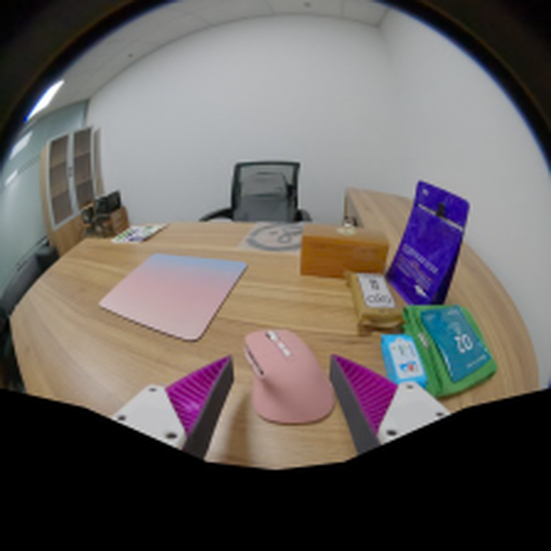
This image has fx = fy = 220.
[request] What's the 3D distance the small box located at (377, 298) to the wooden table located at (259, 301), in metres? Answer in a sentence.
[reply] The small box located at (377, 298) and the wooden table located at (259, 301) sit about 0.174 metres from each other.
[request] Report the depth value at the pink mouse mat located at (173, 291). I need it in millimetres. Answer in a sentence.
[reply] The z-distance from the camera to the pink mouse mat located at (173, 291) is 349 millimetres.
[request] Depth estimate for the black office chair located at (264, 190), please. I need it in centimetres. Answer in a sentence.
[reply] The depth of the black office chair located at (264, 190) is 113.8 centimetres.
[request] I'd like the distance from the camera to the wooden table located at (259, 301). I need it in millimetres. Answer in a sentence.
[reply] The wooden table located at (259, 301) sits 330 millimetres from the camera.
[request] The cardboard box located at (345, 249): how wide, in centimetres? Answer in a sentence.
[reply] The width across the cardboard box located at (345, 249) works out to 8.6 centimetres.
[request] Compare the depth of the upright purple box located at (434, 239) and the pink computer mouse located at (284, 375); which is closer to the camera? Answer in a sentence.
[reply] Comparing the upright purple box located at (434, 239) with the pink computer mouse located at (284, 375), the nearer to the camera is the pink computer mouse.
